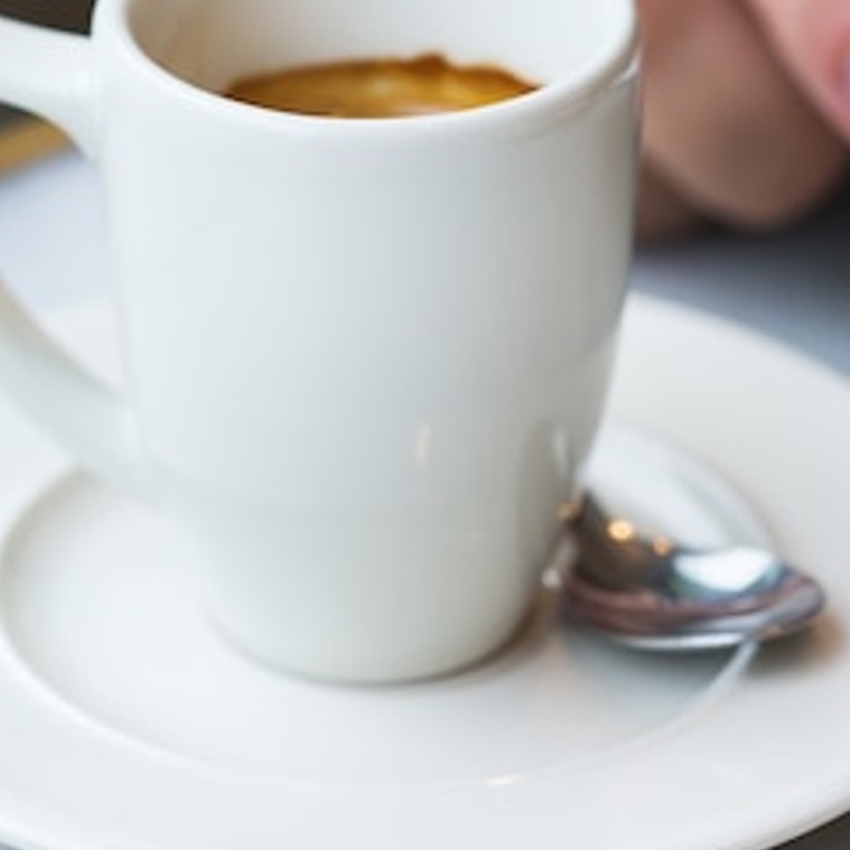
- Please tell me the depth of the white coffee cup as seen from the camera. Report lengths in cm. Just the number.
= 40.7
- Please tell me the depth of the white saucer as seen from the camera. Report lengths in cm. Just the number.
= 40.5
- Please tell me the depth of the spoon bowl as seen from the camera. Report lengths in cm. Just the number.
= 43.0
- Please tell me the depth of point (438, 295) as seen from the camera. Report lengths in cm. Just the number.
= 41.0
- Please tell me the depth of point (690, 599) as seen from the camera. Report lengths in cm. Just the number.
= 42.7
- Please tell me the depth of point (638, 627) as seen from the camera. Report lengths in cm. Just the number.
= 42.8
